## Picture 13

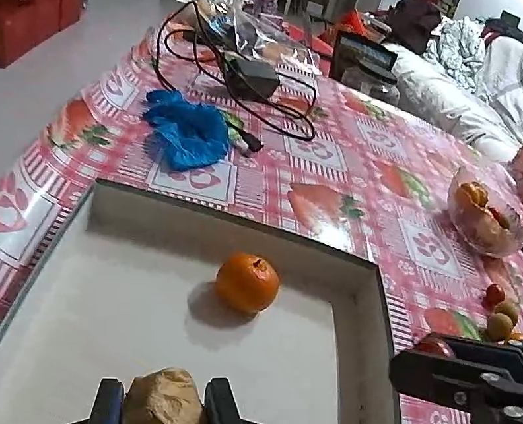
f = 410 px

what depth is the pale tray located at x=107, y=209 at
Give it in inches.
10.2
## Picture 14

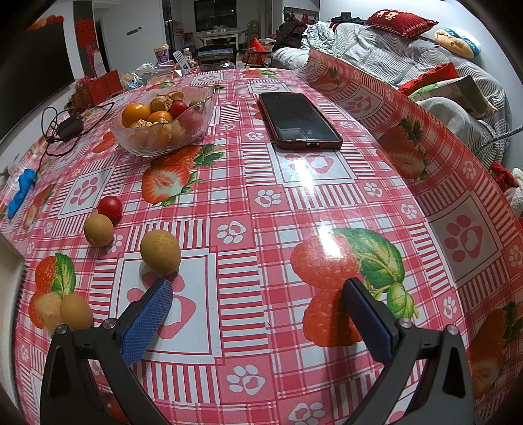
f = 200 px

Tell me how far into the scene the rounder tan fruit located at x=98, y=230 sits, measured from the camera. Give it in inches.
4.3
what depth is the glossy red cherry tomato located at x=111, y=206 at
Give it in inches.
5.1
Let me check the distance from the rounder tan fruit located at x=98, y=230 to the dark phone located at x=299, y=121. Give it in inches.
8.8
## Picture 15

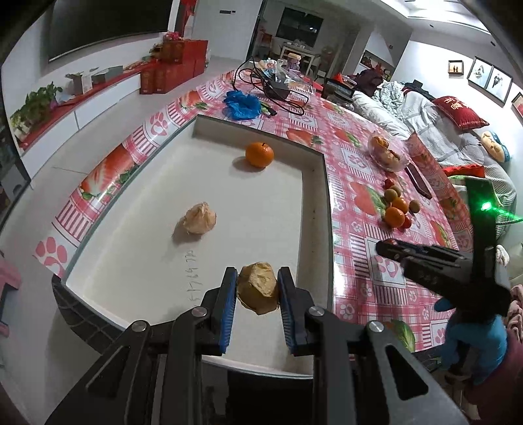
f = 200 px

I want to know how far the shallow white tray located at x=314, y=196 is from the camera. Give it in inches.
10.2
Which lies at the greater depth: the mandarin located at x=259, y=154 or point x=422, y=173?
point x=422, y=173
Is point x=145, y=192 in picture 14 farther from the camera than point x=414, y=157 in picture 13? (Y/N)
N
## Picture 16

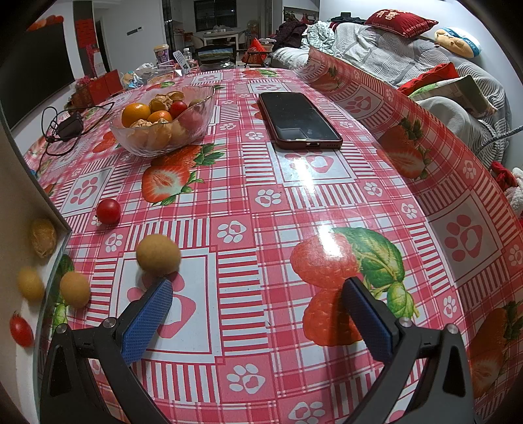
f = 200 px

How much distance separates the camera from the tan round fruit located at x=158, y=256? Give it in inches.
4.0
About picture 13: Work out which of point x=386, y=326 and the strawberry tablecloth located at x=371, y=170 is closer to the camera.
point x=386, y=326
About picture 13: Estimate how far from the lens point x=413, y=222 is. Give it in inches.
16.6
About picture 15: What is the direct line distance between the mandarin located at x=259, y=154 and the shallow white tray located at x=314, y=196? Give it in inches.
3.6
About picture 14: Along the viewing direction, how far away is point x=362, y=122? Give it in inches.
8.8
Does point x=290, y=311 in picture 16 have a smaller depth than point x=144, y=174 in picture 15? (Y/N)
Y
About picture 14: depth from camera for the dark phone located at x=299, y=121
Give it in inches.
8.2
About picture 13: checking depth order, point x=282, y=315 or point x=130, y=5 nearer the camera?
point x=282, y=315
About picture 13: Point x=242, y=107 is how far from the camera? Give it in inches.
18.5
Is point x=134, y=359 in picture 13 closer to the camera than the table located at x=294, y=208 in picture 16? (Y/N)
N
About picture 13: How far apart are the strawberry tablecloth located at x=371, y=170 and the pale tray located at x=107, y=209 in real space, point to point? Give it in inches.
13.0
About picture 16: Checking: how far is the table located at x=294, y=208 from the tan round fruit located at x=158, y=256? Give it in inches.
3.8
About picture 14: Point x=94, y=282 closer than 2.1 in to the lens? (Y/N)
N
